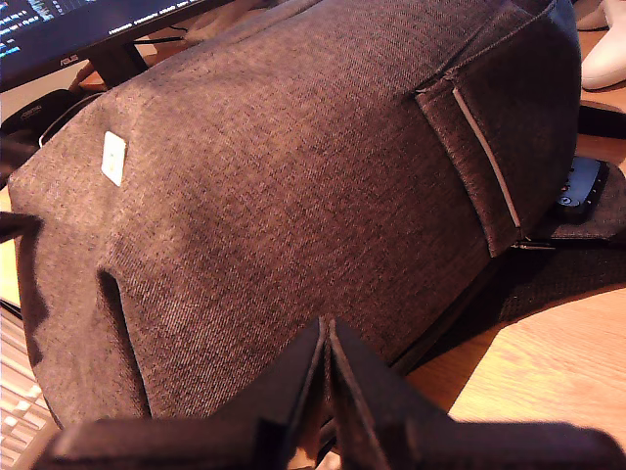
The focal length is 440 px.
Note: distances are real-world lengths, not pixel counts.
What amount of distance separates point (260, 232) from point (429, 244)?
0.093m

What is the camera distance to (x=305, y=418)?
0.092m

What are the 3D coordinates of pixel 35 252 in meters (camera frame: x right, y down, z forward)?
(-0.184, 0.009, 0.289)

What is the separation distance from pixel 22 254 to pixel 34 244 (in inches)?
0.50

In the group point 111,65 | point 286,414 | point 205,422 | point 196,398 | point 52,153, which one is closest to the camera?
point 205,422

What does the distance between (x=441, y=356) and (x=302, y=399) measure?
0.247m

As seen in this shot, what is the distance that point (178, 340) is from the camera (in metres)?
0.205

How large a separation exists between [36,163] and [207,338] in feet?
0.637

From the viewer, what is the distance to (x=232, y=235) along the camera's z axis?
0.214m

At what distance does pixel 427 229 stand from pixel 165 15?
1.992 feet

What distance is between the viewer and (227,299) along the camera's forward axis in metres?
0.208

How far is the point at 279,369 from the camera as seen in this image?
3.78 inches

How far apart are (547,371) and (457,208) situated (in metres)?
0.124

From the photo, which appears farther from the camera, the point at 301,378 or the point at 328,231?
the point at 328,231

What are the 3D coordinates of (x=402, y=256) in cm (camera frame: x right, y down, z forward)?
(4.4, 1.0, 23.4)

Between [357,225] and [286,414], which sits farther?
[357,225]

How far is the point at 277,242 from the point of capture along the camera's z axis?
216 millimetres

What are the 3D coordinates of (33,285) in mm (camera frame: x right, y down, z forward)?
(-184, 31, 287)

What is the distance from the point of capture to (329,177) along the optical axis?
0.222 metres

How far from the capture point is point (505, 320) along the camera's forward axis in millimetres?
309

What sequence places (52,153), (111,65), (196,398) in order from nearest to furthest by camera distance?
(196,398) < (52,153) < (111,65)

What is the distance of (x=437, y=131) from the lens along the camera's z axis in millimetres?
239

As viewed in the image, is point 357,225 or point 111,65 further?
point 111,65
